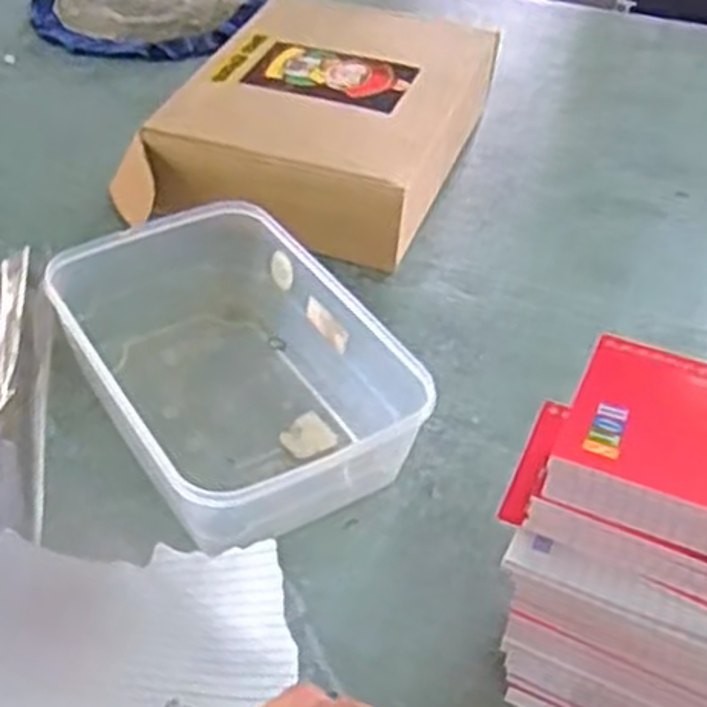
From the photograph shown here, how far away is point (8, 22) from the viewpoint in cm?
104.0

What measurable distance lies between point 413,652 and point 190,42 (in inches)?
28.11

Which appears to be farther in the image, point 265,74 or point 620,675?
point 265,74

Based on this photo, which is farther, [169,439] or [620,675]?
[169,439]

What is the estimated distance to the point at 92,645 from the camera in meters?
0.510

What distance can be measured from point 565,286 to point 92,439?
1.196 ft

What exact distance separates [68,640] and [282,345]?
0.251 meters

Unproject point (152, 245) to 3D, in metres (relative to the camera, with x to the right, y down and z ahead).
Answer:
(-0.135, -0.072, 0.673)

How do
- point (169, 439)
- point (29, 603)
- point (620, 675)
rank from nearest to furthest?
1. point (620, 675)
2. point (29, 603)
3. point (169, 439)

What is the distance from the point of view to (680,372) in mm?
434

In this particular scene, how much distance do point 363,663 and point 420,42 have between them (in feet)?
1.852

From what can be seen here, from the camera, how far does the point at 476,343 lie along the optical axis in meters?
0.704

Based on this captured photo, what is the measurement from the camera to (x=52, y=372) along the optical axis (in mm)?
649

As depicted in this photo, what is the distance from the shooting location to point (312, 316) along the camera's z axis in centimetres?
65.8

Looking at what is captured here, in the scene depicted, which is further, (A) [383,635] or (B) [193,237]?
(B) [193,237]

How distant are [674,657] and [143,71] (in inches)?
30.37

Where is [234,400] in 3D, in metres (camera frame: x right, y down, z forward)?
(-0.076, 0.030, 0.642)

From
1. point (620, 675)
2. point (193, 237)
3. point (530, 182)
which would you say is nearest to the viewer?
point (620, 675)

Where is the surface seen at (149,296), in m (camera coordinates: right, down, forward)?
(-0.138, -0.039, 0.679)

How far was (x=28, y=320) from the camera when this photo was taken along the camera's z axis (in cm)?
67.9

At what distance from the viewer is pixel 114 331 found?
26.37 inches

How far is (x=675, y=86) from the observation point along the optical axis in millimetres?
1030

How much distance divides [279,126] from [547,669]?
0.456m
